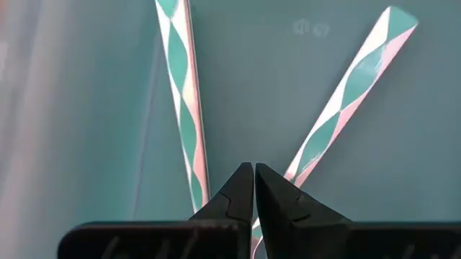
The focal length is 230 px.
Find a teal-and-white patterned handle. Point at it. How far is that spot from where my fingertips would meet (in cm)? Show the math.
Where the fingertips would meet: at (254, 172), depth: about 11.0 cm
Teal-and-white patterned handle: at (173, 11), depth: about 11.1 cm
Forward = object depth - fingertip depth = 11.1 - 11.0 = 0.1 cm
Right of the fingertips: about -3.8 cm
Down from the fingertips: about -7.7 cm
Distance = sqrt(forward^2 + right^2 + down^2) = sqrt(0.1^2 + (-3.8)^2 + (-7.7)^2) = 8.6 cm
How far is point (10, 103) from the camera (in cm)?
13.0
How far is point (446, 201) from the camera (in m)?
0.101
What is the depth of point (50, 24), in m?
0.125
